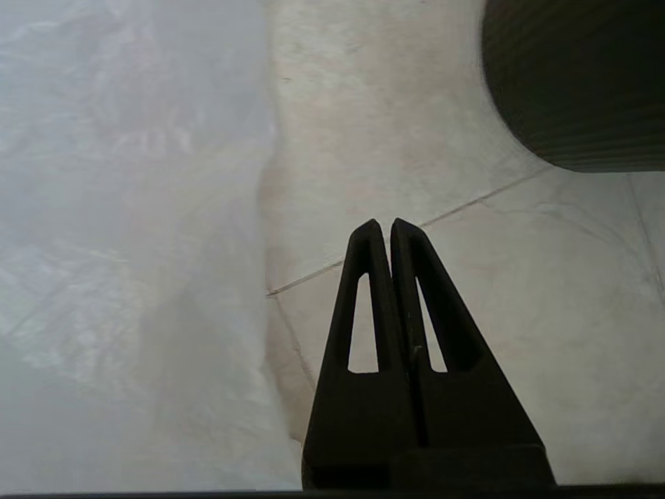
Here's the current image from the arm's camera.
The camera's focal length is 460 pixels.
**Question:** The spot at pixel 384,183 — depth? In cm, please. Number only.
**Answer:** 37.2

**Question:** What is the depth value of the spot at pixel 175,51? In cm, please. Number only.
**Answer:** 25.6

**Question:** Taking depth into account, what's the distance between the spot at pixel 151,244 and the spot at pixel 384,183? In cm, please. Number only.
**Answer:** 19.6

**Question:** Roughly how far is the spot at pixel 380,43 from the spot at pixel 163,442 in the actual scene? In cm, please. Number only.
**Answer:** 31.9

